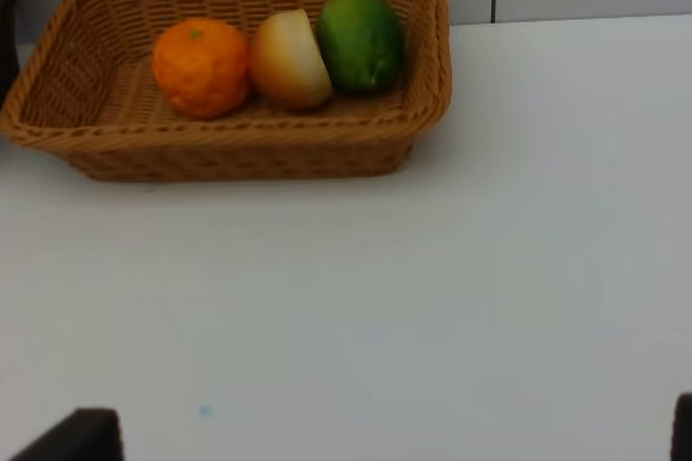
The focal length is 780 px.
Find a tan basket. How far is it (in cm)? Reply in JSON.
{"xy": [86, 102], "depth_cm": 55.7}
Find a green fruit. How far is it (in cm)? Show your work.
Location: (359, 27)
Endpoints: (321, 52), (402, 32)
Size in the image = sqrt((402 - 321)^2 + (52 - 32)^2) = 83 px
Actual size ≈ 5.9 cm
Distance from the camera = focal length * actual size / size in the image = 780 * 5.9 / 83 = 55.4 cm
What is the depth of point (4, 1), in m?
0.534
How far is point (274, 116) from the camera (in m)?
0.552
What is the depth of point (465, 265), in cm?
45.6
